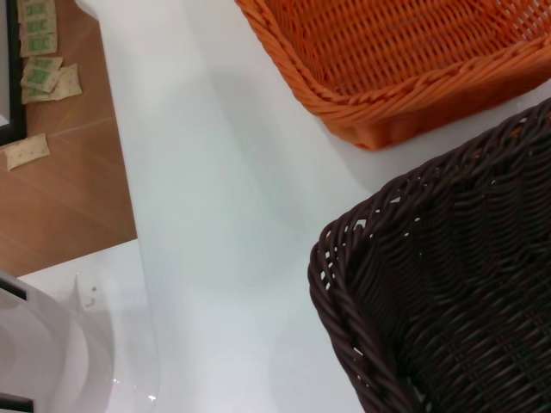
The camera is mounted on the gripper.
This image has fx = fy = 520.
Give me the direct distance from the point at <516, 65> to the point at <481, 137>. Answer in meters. 0.047 m.
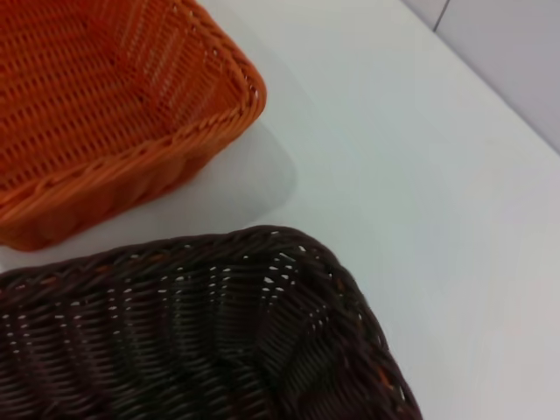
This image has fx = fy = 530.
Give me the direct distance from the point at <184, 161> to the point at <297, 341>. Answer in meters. 0.118 m.
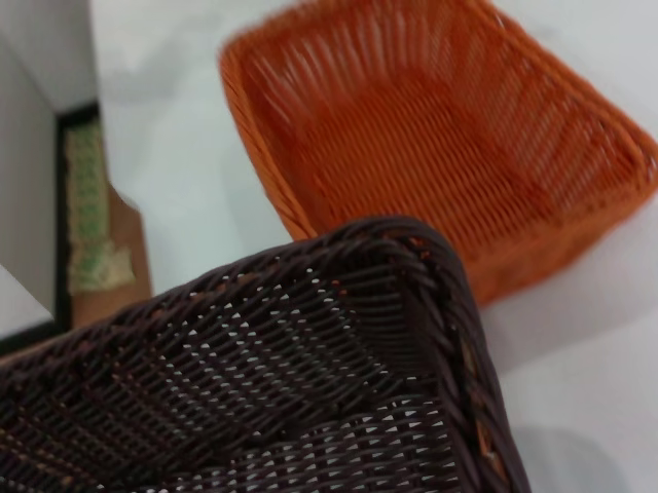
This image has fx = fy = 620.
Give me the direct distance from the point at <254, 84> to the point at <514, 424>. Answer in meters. 0.309 m.
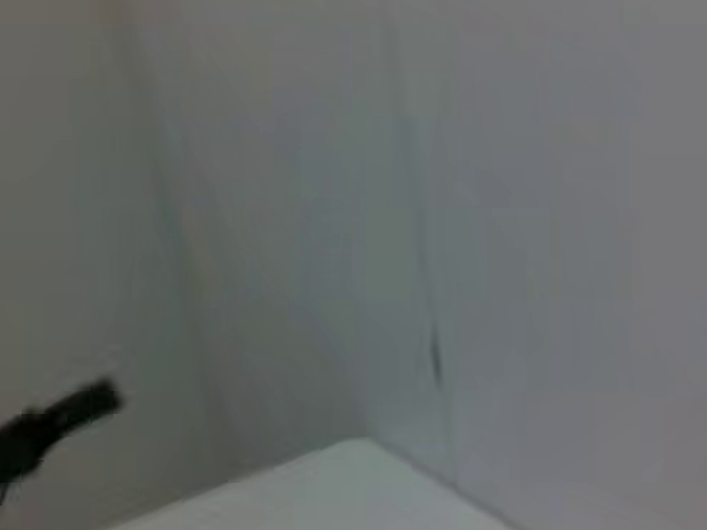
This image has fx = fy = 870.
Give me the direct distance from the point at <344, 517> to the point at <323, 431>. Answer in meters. 0.253 m.
